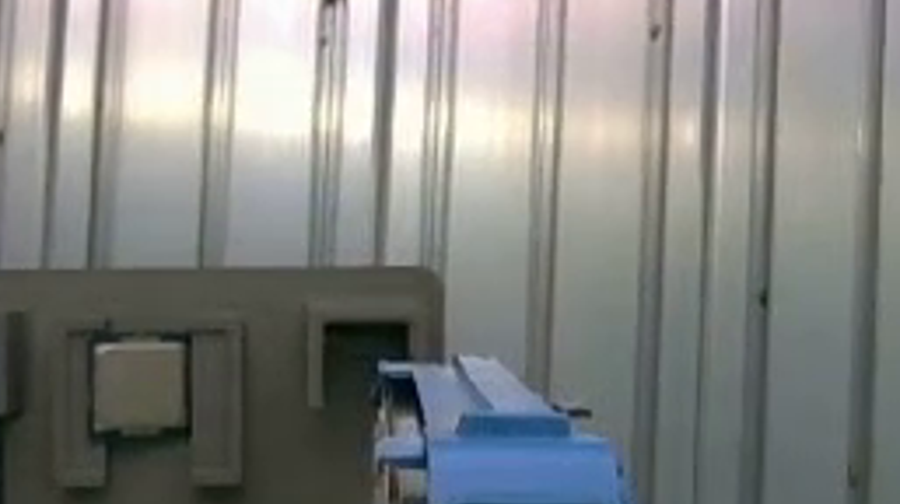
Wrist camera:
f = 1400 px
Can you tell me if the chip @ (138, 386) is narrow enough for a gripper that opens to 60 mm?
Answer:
yes
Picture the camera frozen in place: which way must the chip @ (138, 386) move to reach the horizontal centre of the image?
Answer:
right
